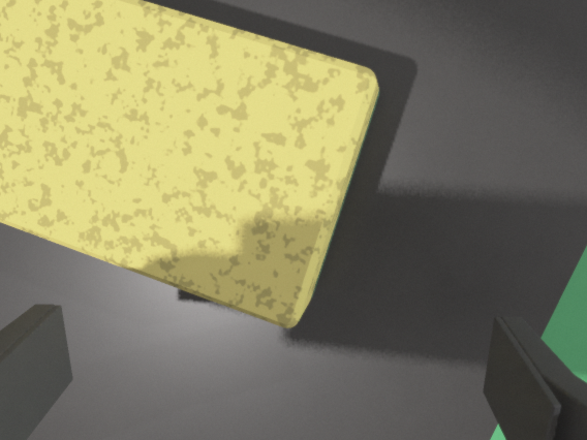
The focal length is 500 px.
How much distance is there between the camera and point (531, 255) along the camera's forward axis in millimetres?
150

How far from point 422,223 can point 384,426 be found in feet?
0.231

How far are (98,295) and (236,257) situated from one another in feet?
0.236

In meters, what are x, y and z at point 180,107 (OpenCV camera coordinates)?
(-0.031, -0.030, 0.136)

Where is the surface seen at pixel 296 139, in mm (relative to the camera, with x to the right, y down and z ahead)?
(1, -21, 131)

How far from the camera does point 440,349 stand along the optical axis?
0.159m

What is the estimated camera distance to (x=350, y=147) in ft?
0.423

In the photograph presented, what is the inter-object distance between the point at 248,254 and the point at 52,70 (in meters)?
0.076

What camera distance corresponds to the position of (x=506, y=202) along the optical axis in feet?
0.489

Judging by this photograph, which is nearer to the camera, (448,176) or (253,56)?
(253,56)

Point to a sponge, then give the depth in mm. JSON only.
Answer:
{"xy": [165, 140], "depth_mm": 138}

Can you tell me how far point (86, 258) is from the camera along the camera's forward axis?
7.12 inches

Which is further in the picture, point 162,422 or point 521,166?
point 162,422

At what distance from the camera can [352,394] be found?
0.168m

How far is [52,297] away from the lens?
0.186 meters

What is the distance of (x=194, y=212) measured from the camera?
13.9cm

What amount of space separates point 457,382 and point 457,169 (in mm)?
69

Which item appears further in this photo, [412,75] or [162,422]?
[162,422]
